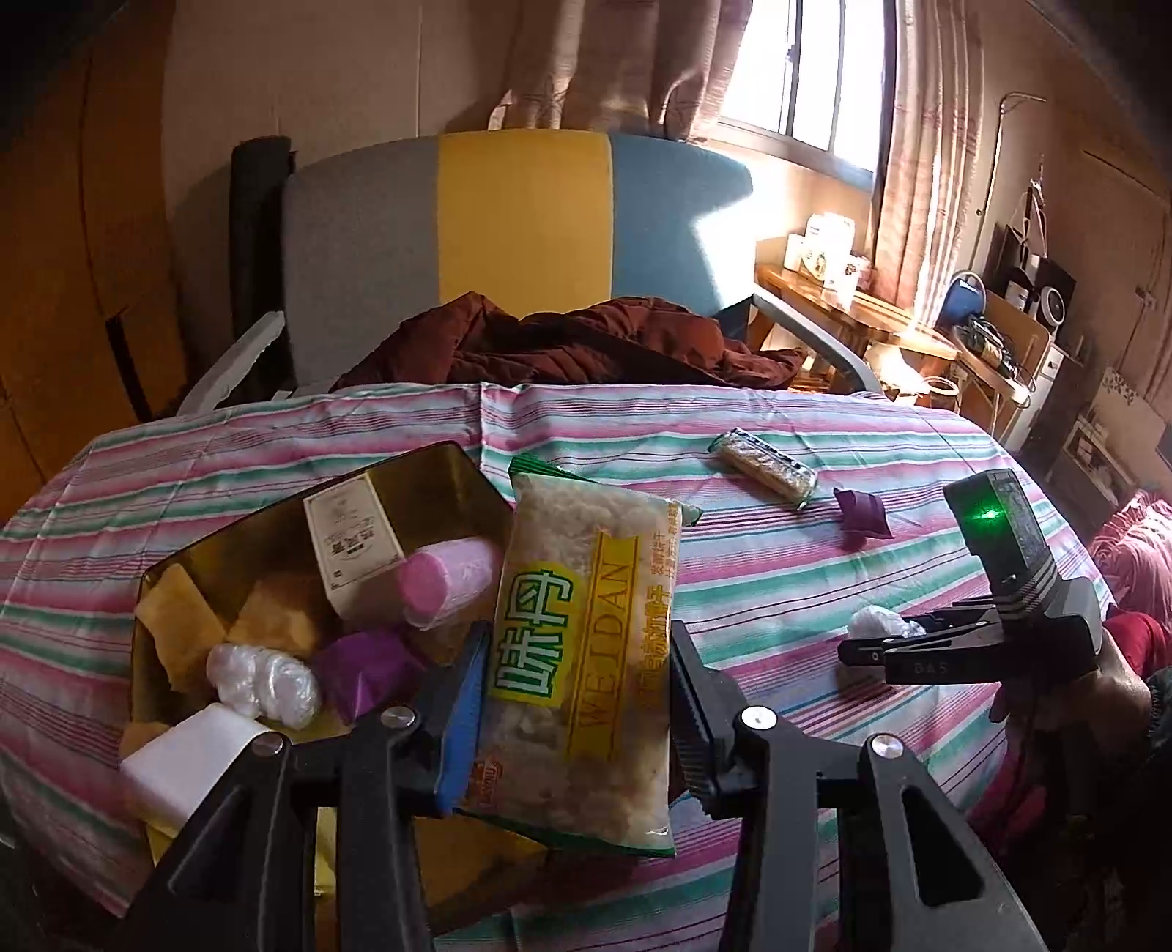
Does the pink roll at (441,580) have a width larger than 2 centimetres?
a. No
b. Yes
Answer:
b
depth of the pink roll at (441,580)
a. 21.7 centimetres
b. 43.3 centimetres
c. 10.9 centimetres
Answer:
a
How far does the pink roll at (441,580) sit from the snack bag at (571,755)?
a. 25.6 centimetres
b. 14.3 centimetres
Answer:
b
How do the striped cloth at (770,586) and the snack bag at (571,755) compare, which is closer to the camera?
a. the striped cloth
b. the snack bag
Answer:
b
